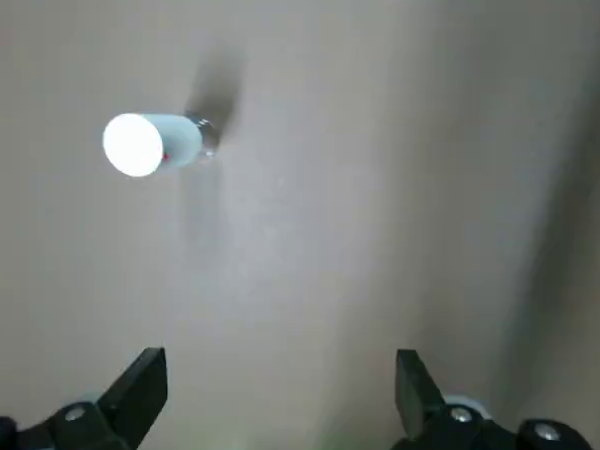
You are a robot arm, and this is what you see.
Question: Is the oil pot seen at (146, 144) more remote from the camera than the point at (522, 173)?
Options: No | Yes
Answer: No

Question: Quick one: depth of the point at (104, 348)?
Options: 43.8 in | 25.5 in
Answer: 25.5 in

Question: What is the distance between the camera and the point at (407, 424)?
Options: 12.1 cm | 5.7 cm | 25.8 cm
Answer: 12.1 cm

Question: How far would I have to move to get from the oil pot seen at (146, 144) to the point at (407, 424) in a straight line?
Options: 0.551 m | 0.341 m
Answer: 0.341 m

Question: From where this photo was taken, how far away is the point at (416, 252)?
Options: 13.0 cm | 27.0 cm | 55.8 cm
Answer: 55.8 cm

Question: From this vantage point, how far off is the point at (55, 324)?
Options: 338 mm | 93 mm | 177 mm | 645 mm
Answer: 645 mm

